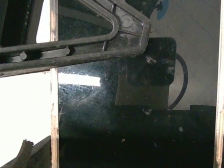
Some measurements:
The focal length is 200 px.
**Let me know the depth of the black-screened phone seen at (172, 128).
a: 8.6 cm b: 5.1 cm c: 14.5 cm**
a

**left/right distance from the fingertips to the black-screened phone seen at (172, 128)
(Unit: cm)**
right: 1.5 cm

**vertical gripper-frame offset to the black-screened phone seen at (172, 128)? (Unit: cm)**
up: 1.3 cm

